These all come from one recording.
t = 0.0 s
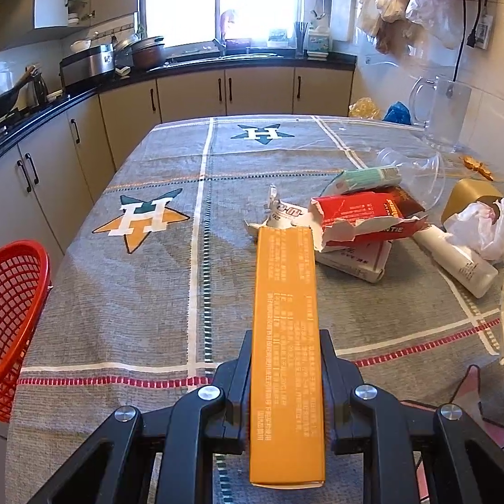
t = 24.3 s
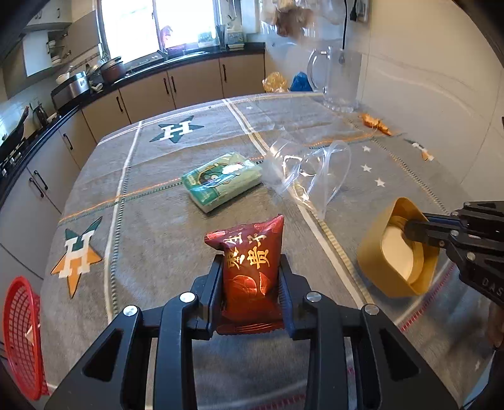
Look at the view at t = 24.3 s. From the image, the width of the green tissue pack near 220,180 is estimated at 79 mm.
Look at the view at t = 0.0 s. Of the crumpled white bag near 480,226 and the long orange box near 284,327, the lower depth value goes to the long orange box.
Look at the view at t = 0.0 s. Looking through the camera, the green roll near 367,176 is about 234 mm away.
